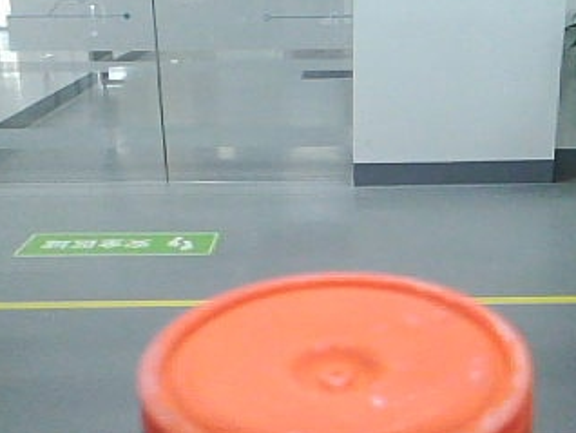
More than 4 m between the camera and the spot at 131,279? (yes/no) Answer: No
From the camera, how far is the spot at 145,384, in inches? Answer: 3.5 in
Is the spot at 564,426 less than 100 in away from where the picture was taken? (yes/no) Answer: Yes
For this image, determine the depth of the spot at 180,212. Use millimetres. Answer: 3922 mm
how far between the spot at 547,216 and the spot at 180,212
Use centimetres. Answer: 156.4 cm
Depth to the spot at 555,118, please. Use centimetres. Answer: 414.3 cm
